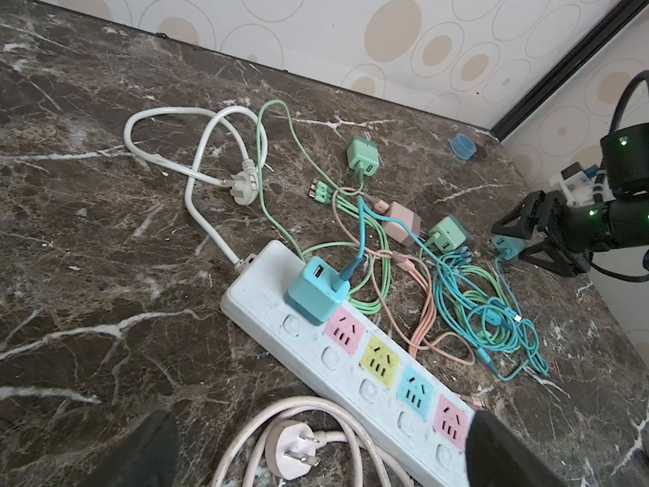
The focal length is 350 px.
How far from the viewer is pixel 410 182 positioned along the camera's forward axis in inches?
21.90

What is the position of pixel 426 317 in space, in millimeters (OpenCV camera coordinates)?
(119, 80, 408)

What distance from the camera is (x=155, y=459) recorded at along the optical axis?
83 mm

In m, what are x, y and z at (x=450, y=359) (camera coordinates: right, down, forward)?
(0.145, 0.124, 0.405)

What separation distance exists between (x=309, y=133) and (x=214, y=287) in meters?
0.271

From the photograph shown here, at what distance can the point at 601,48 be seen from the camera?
70.7 cm

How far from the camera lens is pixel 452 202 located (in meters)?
0.583

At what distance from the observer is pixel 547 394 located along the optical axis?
45.2 cm

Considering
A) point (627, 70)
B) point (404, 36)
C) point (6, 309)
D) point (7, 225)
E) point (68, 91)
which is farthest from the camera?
point (627, 70)

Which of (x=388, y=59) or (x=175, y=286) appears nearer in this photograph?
(x=175, y=286)

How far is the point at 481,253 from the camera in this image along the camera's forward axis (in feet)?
1.796

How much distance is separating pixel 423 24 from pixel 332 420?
60.5cm

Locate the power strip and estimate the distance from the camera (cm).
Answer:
(371,390), 30.0 cm

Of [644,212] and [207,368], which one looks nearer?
[207,368]

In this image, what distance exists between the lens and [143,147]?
35.3 cm

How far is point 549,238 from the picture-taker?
1.508 feet

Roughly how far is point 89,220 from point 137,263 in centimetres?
5.3

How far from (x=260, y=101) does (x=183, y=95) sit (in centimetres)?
10.5
